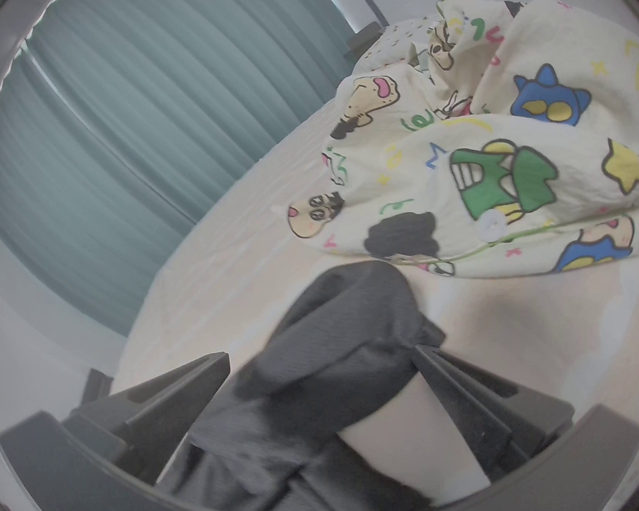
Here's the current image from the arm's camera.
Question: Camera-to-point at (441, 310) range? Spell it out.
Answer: Eight centimetres.

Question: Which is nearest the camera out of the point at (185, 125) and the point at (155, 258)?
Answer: The point at (185, 125).

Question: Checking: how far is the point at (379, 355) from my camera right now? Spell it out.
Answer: Eight centimetres.

